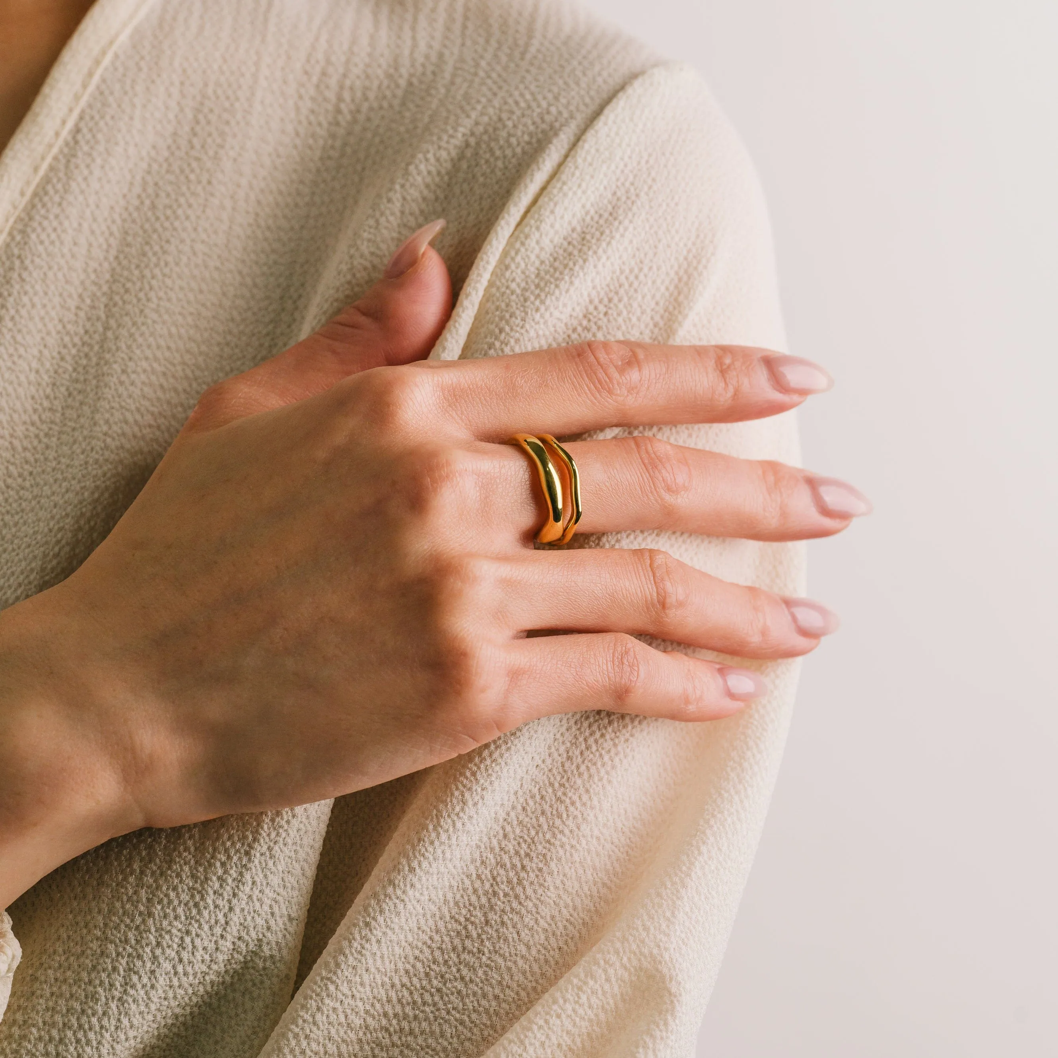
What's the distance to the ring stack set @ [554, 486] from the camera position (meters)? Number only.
0.215
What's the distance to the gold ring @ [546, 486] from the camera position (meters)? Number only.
0.215
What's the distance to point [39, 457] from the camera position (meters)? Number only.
0.246
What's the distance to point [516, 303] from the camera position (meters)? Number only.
0.237
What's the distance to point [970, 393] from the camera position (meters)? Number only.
0.322
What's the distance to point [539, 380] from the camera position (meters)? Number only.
0.223
